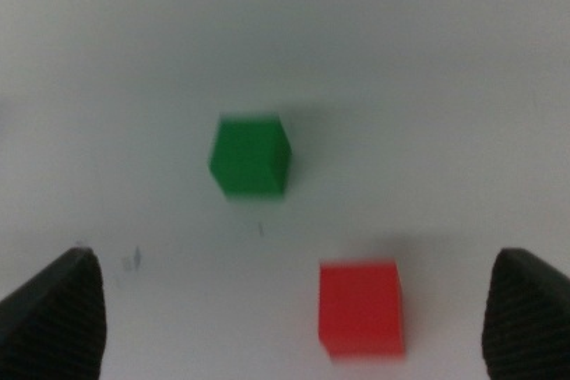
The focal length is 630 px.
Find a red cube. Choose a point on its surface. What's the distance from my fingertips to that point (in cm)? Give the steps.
Where the fingertips would meet: at (295, 295), depth ≈ 11.9 cm
Red cube: at (362, 309), depth ≈ 39.6 cm
Ahead = object depth - fingertip depth = 39.6 - 11.9 = 27.7 cm
Right of the fingertips ≈ 5.7 cm
Down from the fingertips ≈ 8.2 cm
Total distance = √(ahead² + right² + down²) = √(27.7² + 5.7² + 8.2²) = 29.4 cm
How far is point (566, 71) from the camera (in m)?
0.511
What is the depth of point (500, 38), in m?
0.547
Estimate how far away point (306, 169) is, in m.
0.522
